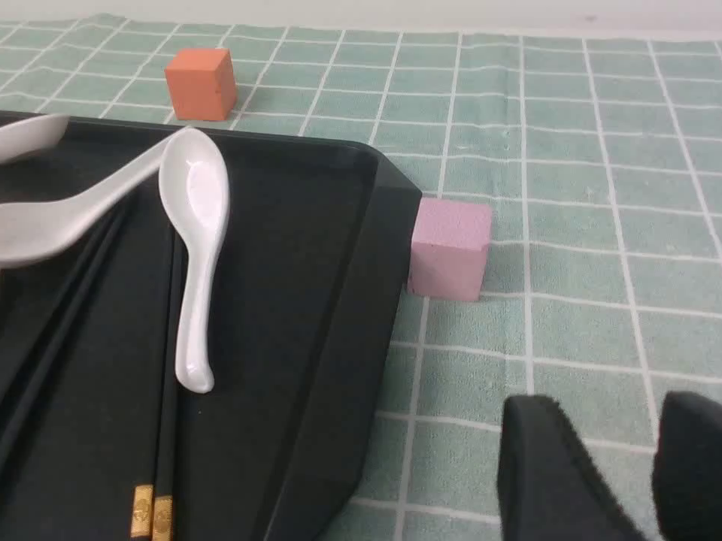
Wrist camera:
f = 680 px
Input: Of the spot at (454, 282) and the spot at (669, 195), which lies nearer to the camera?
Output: the spot at (454, 282)
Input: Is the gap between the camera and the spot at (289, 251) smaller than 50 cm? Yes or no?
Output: yes
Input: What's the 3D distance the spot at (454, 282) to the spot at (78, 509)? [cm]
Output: 18.5 cm
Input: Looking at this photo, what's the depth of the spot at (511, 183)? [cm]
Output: 39.5 cm
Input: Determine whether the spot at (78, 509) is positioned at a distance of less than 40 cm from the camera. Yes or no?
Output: yes
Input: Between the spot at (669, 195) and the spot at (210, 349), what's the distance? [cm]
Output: 26.1 cm
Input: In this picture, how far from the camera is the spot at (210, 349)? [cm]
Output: 29.7 cm
